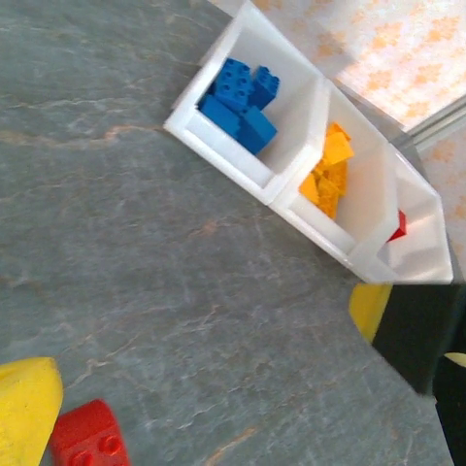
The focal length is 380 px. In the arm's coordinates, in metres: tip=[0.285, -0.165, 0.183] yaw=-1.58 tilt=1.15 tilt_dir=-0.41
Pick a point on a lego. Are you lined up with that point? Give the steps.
Lego: at (85, 437)
Where the gripper would land if lowered straight down: (42, 424)
Offset right in the image ~ 0.019 m
Offset up in the image ~ -0.006 m
Image right, in the arm's axes = (cos(yaw), sin(yaw)) = (cos(-1.58), sin(-1.58)) = (-0.009, -1.000)
Image up, in the arm's axes = (-sin(yaw), cos(yaw)) = (1.000, -0.009)
Move = offset right * image right + offset up * image up = 0.019 * (-0.009, -1.000) + (-0.006) * (1.000, -0.009) = (-0.006, -0.019) m
New position = tip + move = (0.285, -0.165) + (-0.006, -0.019) = (0.279, -0.184) m
Distance to move = sqrt((-0.006)**2 + (-0.019)**2) = 0.01992 m
Lined up (within 0.02 m)? 0.01992 < 0.02, so yes
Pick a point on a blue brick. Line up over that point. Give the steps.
Blue brick: at (256, 133)
Where the gripper would land if lowered straight down: (42, 424)
Offset right in the image ~ 0.130 m
Offset up in the image ~ 0.272 m
Image right, in the arm's axes = (cos(yaw), sin(yaw)) = (cos(-1.58), sin(-1.58)) = (-0.009, -1.000)
Image up, in the arm's axes = (-sin(yaw), cos(yaw)) = (1.000, -0.009)
Move = offset right * image right + offset up * image up = 0.130 * (-0.009, -1.000) + 0.272 * (1.000, -0.009) = (0.271, -0.132) m
New position = tip + move = (0.285, -0.165) + (0.271, -0.132) = (0.556, -0.297) m
Distance to move = sqrt(0.271**2 + (-0.132)**2) = 0.301 m
Lined up to begin with (within 0.02 m)? 0.301 >= 0.02, so no
